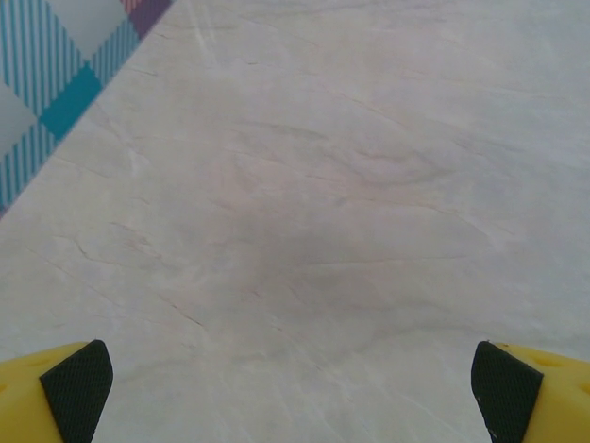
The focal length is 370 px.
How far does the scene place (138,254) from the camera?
0.264 meters

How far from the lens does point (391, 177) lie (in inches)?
10.88

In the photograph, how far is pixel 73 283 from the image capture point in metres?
0.257

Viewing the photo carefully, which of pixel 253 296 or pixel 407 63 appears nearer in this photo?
pixel 253 296

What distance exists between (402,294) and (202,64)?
0.942 feet

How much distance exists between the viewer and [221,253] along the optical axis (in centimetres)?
25.8

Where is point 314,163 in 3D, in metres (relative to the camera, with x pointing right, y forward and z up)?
(0.015, 0.289, 0.045)

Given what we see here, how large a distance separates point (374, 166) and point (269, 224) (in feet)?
0.299

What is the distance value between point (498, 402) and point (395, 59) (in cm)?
32.1

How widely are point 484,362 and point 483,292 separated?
15.7cm

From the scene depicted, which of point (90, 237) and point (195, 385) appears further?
point (90, 237)

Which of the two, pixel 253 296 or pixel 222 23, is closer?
pixel 253 296

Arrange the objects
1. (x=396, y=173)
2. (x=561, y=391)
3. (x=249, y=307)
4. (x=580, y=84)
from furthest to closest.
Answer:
(x=580, y=84) > (x=396, y=173) > (x=249, y=307) > (x=561, y=391)

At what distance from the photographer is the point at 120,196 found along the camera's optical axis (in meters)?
0.291

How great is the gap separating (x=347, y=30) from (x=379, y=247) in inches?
9.35

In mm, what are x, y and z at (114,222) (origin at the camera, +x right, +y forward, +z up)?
(-138, 280, -1)

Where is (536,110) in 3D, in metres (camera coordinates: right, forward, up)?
(0.191, 0.294, 0.087)

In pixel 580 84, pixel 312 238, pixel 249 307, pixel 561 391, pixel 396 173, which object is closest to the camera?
pixel 561 391

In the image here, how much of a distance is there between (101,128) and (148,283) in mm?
168

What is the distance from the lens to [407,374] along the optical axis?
209mm

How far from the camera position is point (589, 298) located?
221 mm

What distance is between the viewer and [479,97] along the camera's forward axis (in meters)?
0.307

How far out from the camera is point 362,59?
0.344m
